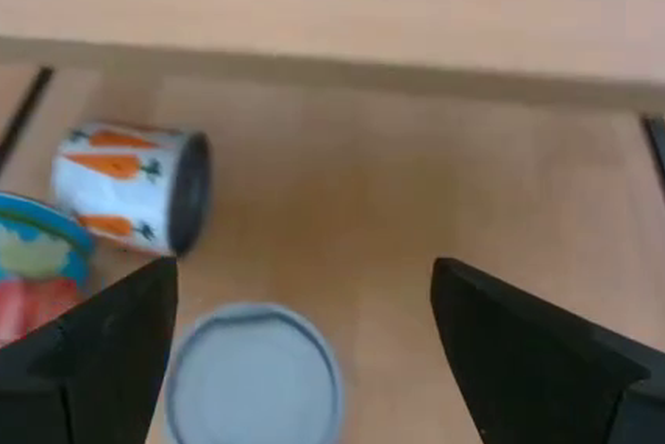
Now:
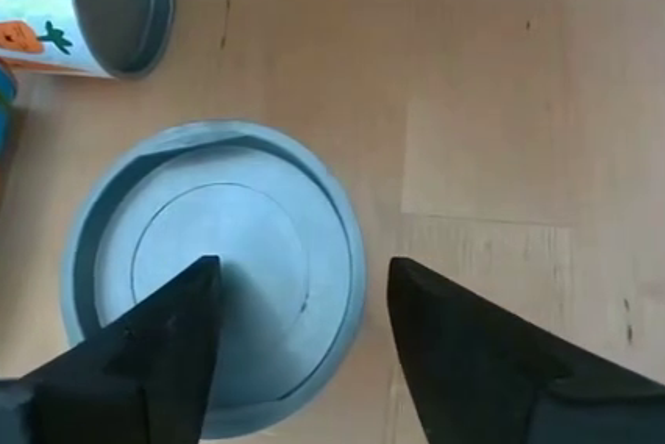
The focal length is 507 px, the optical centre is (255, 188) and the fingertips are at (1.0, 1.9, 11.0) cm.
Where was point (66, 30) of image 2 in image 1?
[154, 228]
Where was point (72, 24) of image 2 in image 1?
[160, 225]
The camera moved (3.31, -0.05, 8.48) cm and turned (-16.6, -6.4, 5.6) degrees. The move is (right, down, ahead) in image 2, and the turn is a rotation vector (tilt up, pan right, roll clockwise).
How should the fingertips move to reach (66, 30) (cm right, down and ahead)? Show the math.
In image 1: (154, 228)
Lens distortion: small
Corrected for the turn = (154, 228) rotated by (16.6, 6.4, -5.6) degrees = (208, 87)
Parallax in x = 208 − 66 = 142 px
Pixels from centre = 208 − 255 = -47 px
Depth = (focal length × move right − pixels from centre × move ahead) / parallax = (507 × 3.31 − (-47) × 8.48) / 142 = (1678.17 − (-398.56)) / 142 = 2076.73 / 142 = 14.6 cm
Right of the camera = (x − centre x) × depth / focal length = (66 − 255) × 14.6 / 507 = -5.4 cm
Down from the camera = (y − centre y) × depth / focal length = (30 − 188) × 14.6 / 507 = -4.5 cm
Offset = (right, down, depth) − fingertips = (-5.4, -4.5, 14.6) − (1.0, 1.9, 11.0) = (-6.4, -6.4, 3.6) cm
Between the fingers? no
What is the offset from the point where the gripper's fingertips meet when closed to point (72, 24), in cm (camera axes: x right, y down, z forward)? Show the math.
In image 1: (160, 225)
Lens distortion: small
Corrected for the turn = (160, 225) rotated by (16.6, 6.4, -5.6) degrees = (214, 83)
Parallax in x = 214 − 72 = 142 px
Pixels from centre = 214 − 255 = -41 px
Depth = (focal length × move right − pixels from centre × move ahead) / parallax = (507 × 3.31 − (-41) × 8.48) / 142 = (1678.17 − (-347.68)) / 142 = 2025.85 / 142 = 14.3 cm
Right of the camera = (x − centre x) × depth / focal length = (72 − 255) × 14.3 / 507 = -5.2 cm
Down from the camera = (y − centre y) × depth / focal length = (24 − 188) × 14.3 / 507 = -4.6 cm
Offset = (right, down, depth) − fingertips = (-5.2, -4.6, 14.3) − (1.0, 1.9, 11.0) = (-6.2, -6.5, 3.3) cm
Between the fingers? no
